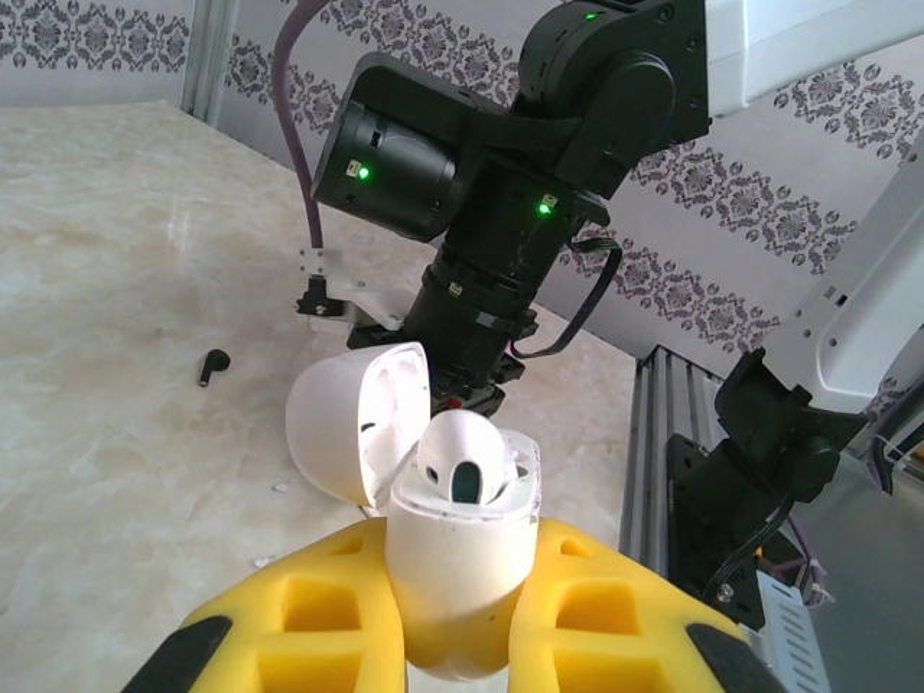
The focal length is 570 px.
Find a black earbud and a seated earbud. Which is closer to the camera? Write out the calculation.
Black earbud: pixel (214, 367), depth ≈ 38.6 cm
Seated earbud: pixel (469, 474), depth ≈ 7.2 cm
Depths: 7.2 < 38.6
Closer: seated earbud
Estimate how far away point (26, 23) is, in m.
0.566
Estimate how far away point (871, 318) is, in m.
0.344
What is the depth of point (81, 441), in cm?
30.7
